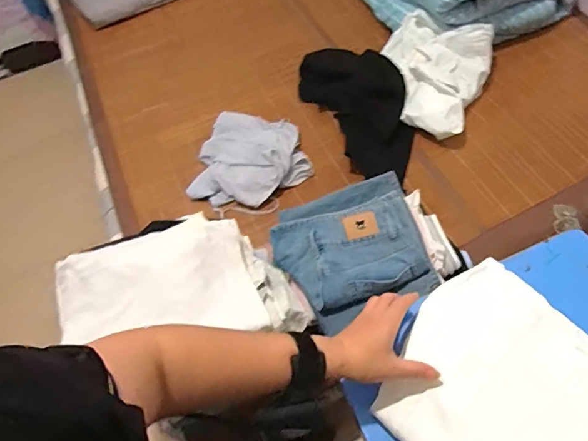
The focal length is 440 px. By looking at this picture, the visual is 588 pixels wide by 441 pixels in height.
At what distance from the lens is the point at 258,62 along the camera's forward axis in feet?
4.698

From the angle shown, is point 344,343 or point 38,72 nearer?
point 344,343

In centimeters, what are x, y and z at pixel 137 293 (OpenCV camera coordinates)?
(-22.3, 10.4, 68.3)

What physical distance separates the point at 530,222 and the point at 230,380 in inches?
33.95

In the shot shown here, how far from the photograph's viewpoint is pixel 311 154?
1.191m

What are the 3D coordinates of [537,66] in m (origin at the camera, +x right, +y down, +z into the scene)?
(0.699, -0.442, 1.188)

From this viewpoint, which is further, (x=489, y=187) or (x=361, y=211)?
(x=489, y=187)

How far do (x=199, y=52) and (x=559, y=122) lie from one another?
1.125 metres

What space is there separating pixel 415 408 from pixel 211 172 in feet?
2.694

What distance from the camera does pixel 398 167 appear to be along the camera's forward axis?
115.0cm

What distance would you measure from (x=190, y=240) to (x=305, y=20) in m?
1.074

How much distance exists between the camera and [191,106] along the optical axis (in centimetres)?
135.1

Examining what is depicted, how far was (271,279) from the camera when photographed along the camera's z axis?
798 mm

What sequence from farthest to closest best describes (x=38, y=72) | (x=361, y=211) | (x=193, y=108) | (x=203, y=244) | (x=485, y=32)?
(x=38, y=72) → (x=193, y=108) → (x=485, y=32) → (x=361, y=211) → (x=203, y=244)

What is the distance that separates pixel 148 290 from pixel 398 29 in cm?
102.4

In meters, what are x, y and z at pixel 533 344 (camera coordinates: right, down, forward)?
(0.279, 0.144, 0.494)

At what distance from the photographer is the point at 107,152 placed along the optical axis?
1.259 m

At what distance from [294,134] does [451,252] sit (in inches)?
21.41

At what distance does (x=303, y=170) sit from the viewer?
3.781 feet

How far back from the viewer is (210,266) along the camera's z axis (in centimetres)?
71.4

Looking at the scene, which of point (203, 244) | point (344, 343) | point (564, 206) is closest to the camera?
point (344, 343)

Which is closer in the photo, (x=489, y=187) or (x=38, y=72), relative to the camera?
(x=489, y=187)

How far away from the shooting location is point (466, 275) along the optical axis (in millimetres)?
548
